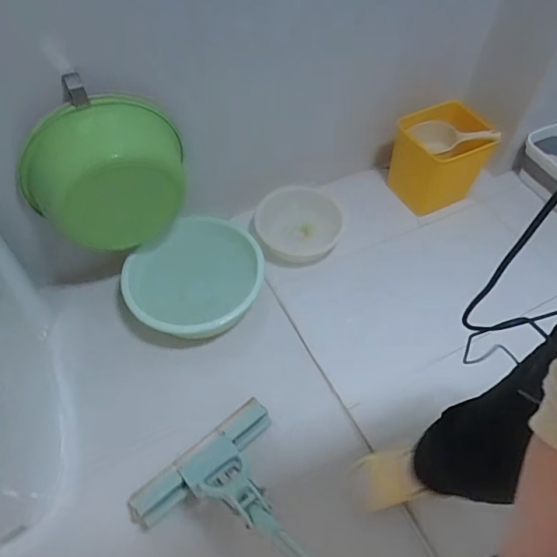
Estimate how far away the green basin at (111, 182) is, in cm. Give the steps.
Opposite edges: (17, 173), (184, 173)
True size ≈ 36.2 cm
Apparent size = 184 - 17 = 167 px
Focal length ≈ 440 px
Distance = focal length · true size / apparent size = 440 · 36.2 / 167 = 95.4 cm
